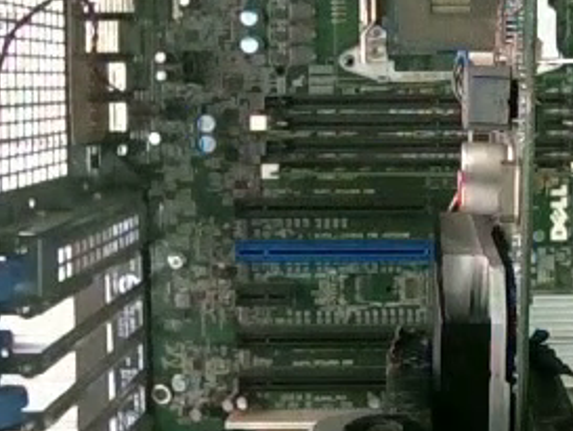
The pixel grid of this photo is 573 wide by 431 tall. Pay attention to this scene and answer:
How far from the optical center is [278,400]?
0.41 metres

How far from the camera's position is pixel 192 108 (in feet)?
1.30

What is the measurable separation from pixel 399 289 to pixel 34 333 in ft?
0.53

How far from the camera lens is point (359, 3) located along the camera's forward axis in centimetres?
37.2

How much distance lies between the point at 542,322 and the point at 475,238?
25.7 centimetres

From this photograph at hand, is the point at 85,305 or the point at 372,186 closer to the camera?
the point at 85,305

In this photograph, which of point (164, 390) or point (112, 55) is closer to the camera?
point (112, 55)

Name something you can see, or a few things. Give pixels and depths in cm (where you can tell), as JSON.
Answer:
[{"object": "gpu", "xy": [479, 106]}, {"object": "motherboard", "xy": [185, 22], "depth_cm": 39.0}]

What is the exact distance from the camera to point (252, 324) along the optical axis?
407 mm

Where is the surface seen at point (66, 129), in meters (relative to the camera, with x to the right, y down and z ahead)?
(-0.091, -0.037, 0.366)

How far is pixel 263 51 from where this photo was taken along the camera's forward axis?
0.38 metres

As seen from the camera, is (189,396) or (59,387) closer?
(59,387)

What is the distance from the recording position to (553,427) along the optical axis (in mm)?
109

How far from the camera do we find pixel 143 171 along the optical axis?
0.40 m

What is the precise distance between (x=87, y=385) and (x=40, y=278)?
6.5cm

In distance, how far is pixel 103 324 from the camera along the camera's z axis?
1.197ft

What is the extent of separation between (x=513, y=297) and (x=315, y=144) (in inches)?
10.18

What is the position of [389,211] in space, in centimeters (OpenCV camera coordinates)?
(4.8, -0.2, 38.4)
